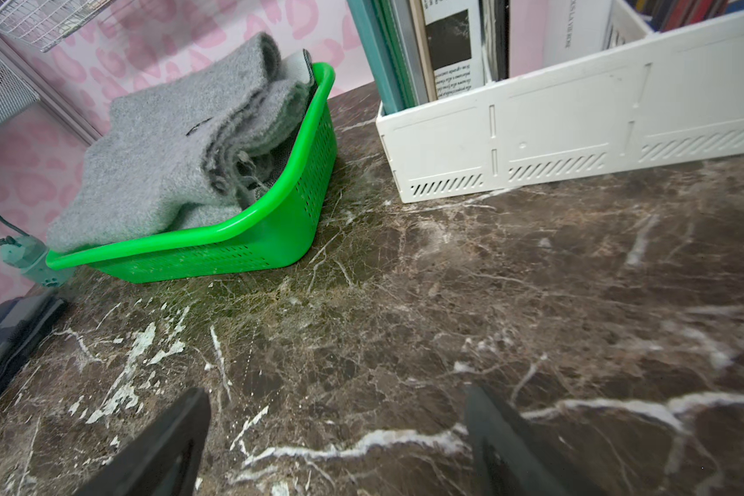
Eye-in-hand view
For alignment with the white file rack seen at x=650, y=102, would you move the gripper left or right? -> Right.
For alignment with the grey cloth seen at x=164, y=178, would you move the gripper left or right? -> Left.
For alignment with the green basket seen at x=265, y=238, would you move the gripper left or right? -> Left.
how far ahead of the gripper tips is the white file rack along its axis
Give it in centimetres. -> 13.8 centimetres from the fingertips.
Still short of the green basket after the jaws advance 30 centimetres straight ahead? -> nope
